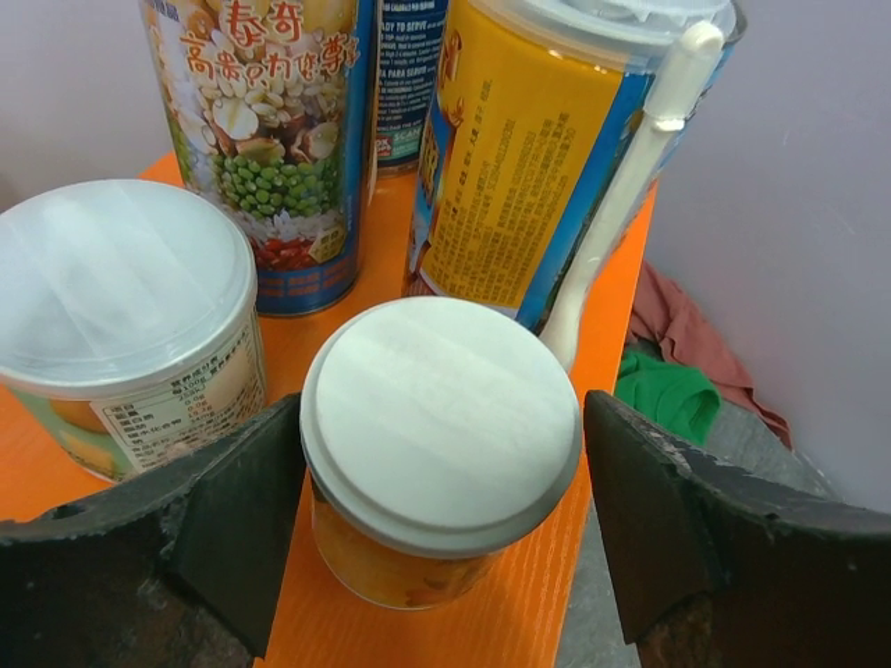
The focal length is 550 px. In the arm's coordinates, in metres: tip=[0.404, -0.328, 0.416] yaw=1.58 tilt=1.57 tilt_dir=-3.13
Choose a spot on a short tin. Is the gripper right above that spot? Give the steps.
Short tin: pixel (439, 412)
Where the gripper would land: (445, 403)
Error right in the picture ≈ -0.004 m
Error up in the picture ≈ -0.017 m
Picture right, in the arm's axes = (cos(yaw), sin(yaw)) = (cos(1.58), sin(1.58)) = (-0.009, 1.000)
Picture up, in the arm's axes = (-sin(yaw), cos(yaw)) = (-1.000, -0.009)
Move = error right × picture right + error up × picture up = -0.004 × (-0.009, 1.000) + (-0.017) × (-1.000, -0.009) = (0.017, -0.004) m
New position = tip + move = (0.404, -0.328) + (0.017, -0.004) = (0.421, -0.332) m
Distance to move = √(0.017² + (-0.004)²) = 0.017 m
Lined up (within 0.02 m)? 0.017 < 0.02, so yes
